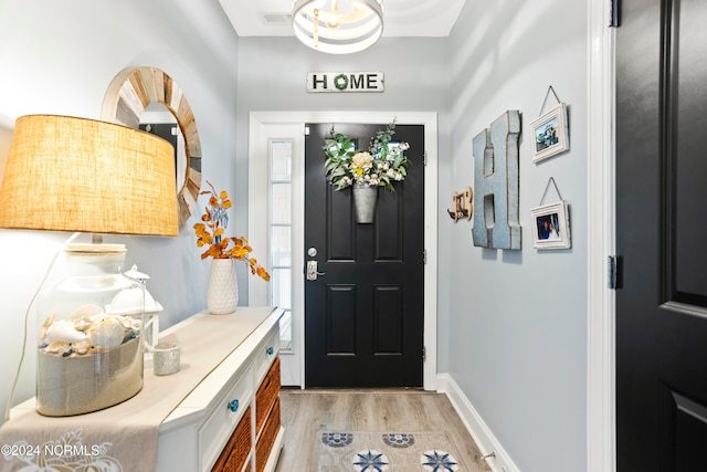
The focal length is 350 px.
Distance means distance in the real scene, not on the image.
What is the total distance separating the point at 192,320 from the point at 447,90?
2.49m

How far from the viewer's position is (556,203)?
135 centimetres

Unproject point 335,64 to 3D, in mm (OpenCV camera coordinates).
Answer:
(-146, -1372, 2838)

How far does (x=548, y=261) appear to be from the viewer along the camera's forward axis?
1445 millimetres

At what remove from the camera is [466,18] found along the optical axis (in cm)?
242

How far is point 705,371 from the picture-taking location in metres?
0.82

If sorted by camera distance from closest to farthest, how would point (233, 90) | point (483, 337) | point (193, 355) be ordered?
point (193, 355) < point (483, 337) < point (233, 90)

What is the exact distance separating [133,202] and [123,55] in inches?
37.9

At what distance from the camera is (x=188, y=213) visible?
188 cm

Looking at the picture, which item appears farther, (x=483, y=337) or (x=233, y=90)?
(x=233, y=90)

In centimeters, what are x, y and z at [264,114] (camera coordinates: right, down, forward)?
(-72, -98, 285)

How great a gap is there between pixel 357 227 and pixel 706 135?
215cm

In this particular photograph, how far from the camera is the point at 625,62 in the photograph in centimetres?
106

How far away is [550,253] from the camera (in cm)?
143

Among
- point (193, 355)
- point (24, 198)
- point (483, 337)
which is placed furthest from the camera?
point (483, 337)

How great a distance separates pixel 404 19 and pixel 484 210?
63.4 inches

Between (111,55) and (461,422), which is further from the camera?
(461,422)

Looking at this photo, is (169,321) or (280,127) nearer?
(169,321)

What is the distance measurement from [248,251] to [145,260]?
19.5 inches

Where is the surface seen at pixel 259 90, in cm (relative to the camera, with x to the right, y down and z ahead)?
(-76, -118, 287)

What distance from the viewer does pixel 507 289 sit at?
1803 mm

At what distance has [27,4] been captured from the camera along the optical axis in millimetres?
1006

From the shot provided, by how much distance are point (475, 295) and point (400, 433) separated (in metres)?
0.98
